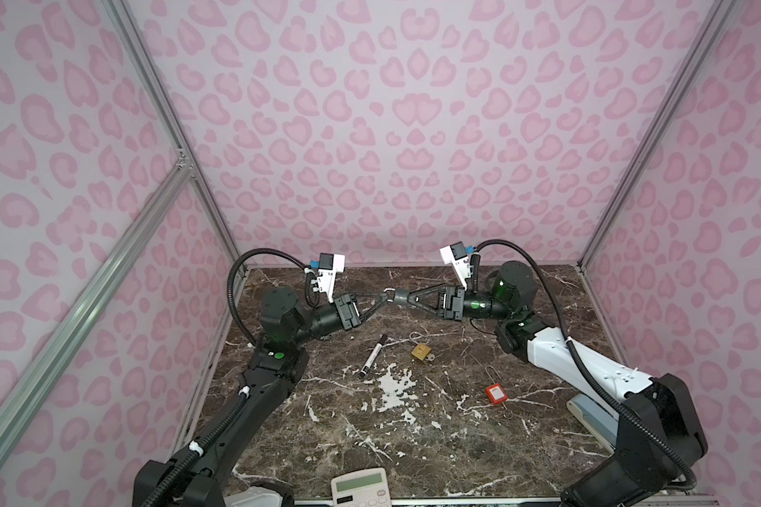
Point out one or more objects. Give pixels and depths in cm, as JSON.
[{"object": "brass padlock", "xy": [421, 351], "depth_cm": 100.1}, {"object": "red padlock", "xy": [496, 393], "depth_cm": 91.8}]
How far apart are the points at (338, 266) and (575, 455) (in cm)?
69.5
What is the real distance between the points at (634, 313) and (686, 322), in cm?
18.2
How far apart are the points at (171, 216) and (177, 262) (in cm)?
11.9
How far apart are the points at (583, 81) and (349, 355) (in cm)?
88.9
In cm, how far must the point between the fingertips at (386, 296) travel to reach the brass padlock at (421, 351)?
35.9
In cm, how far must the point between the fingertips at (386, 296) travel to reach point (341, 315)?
10.7
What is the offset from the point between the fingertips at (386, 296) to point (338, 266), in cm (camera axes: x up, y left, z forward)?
5.5, 8.7, -3.2
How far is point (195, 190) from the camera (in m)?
0.997
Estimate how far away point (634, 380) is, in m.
0.486
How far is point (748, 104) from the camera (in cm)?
70.5
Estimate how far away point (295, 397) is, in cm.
93.3
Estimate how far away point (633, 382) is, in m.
0.483
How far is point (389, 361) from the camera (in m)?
0.997
